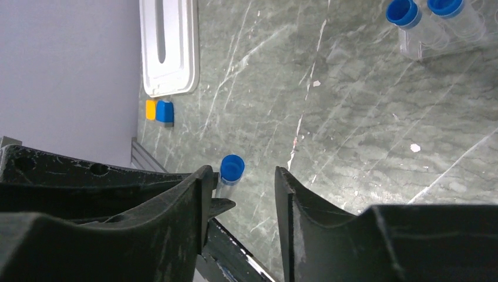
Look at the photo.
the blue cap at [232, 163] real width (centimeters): 1.3
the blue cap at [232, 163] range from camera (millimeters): 141
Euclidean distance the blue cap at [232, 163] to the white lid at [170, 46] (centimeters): 40.2
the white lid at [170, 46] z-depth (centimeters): 46.8
